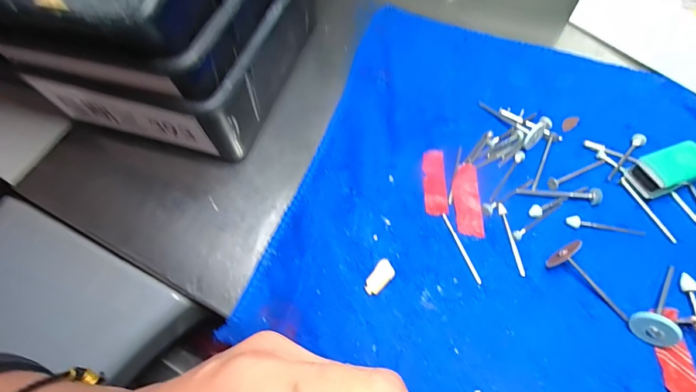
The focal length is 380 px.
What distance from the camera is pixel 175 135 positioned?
9.08 inches

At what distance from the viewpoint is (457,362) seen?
188mm

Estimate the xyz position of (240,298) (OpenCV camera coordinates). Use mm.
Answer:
(-59, 56, 207)

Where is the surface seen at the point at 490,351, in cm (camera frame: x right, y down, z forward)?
(7.2, 7.8, 18.9)

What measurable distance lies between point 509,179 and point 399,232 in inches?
3.05

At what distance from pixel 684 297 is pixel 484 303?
10.3 cm

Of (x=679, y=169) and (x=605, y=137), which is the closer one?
(x=679, y=169)

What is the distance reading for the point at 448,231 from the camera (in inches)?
8.60

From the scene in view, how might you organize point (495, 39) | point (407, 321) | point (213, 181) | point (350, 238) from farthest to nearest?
point (495, 39)
point (213, 181)
point (350, 238)
point (407, 321)

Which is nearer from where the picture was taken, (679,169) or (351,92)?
(679,169)

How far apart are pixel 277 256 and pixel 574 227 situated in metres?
0.171

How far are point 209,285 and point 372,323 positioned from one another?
0.312ft

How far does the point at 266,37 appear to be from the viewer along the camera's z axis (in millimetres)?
214

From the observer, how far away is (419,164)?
0.243 metres

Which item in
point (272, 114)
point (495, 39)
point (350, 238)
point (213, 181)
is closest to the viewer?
point (350, 238)

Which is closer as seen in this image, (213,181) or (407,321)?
(407,321)

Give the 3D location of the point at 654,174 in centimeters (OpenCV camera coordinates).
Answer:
(17.2, -1.2, 21.2)

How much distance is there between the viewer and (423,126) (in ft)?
0.844

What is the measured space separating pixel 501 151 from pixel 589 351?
121 millimetres

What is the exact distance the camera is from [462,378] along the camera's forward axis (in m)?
0.184

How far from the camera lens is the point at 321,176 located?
9.40 inches

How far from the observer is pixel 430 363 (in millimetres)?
188

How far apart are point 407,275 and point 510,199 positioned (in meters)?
0.079
